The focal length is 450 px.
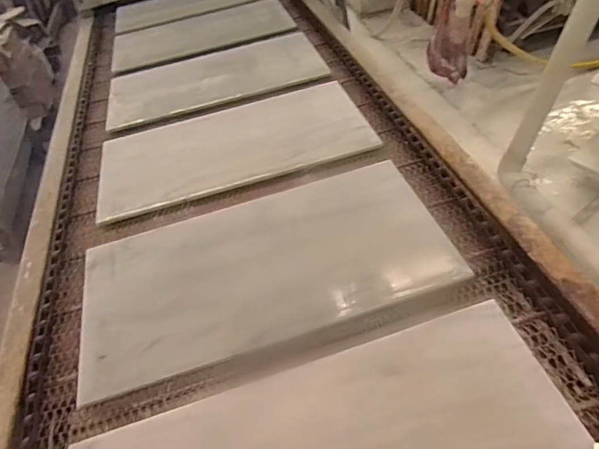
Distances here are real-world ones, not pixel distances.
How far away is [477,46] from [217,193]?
198.7cm

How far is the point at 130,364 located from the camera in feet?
2.145

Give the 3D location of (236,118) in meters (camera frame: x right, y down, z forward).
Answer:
(-0.134, -0.227, 0.943)

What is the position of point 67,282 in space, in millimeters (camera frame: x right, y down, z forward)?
(-407, 102, 775)

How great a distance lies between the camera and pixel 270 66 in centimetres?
118.8

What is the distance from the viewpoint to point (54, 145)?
1054mm

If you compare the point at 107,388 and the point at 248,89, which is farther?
the point at 248,89

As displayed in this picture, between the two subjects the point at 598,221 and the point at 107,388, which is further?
the point at 598,221

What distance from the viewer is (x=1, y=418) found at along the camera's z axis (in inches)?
24.45

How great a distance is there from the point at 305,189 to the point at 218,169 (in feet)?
0.625

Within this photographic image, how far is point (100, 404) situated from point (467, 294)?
0.551 m

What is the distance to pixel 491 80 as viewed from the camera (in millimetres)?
2170

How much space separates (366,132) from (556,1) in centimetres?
177.7

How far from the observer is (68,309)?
73.7 cm

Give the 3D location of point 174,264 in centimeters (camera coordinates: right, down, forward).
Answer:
(-21.4, 6.8, 75.8)

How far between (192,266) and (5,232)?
53.59 inches

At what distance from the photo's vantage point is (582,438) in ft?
1.714

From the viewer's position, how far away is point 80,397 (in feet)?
2.050

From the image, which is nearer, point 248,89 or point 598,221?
point 248,89

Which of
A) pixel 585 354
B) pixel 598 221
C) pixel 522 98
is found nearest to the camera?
pixel 585 354

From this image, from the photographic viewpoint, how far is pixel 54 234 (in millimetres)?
850

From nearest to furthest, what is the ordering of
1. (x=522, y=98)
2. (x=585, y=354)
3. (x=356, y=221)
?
(x=585, y=354)
(x=356, y=221)
(x=522, y=98)

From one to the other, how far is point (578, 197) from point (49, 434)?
5.756ft
